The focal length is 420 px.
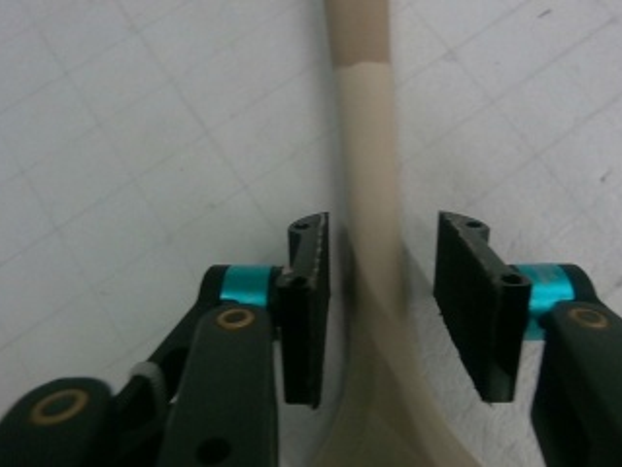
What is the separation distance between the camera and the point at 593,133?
0.113 m

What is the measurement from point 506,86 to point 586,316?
0.260 ft

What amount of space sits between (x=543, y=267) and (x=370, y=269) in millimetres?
43

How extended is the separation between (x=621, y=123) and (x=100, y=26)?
154mm

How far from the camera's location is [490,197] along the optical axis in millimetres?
111

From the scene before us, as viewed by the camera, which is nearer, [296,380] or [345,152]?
[296,380]

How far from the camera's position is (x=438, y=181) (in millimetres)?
113

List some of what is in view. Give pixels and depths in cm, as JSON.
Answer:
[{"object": "beige handle", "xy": [370, 146], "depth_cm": 11.5}]

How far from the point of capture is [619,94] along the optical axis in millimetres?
115

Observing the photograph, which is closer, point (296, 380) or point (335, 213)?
point (296, 380)

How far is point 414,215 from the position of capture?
11.2 centimetres

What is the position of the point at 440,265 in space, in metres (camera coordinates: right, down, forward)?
(0.028, 0.007, 0.089)

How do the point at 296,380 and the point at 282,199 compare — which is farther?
the point at 282,199

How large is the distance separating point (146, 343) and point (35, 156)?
0.201 feet

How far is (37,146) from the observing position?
0.401 feet

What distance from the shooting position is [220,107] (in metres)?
0.121

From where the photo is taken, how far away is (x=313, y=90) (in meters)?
0.120

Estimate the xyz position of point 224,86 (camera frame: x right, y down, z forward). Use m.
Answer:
(-0.024, -0.042, 0.122)
